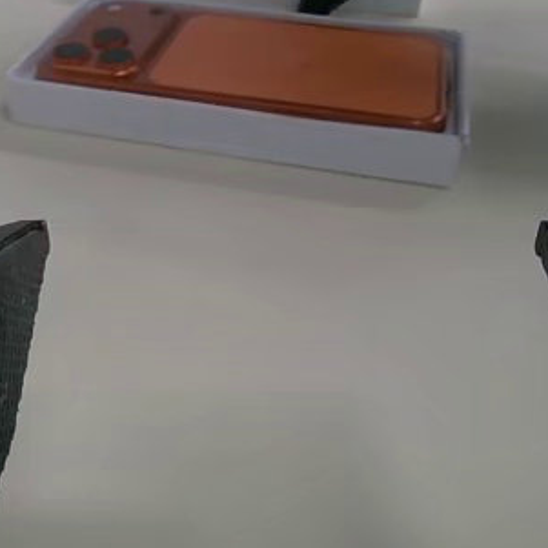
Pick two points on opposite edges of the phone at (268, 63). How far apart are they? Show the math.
Physical size ≈ 15.6 cm
Edge pixels: (53, 40), (451, 84)
Apparent size = sqrt((451 - 53)^2 + (84 - 40)^2) = 400 px
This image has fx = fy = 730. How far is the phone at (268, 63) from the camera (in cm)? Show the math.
Depth = focal length * physical size / apparent size = 730 * 15.6 / 400 = 28.5 cm
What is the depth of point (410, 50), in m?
0.29
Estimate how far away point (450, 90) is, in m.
0.27
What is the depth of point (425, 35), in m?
0.30
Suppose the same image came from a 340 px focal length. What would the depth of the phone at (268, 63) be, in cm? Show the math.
Depth = focal length * physical size / apparent size = 340 * 15.6 / 400 = 13.3 cm
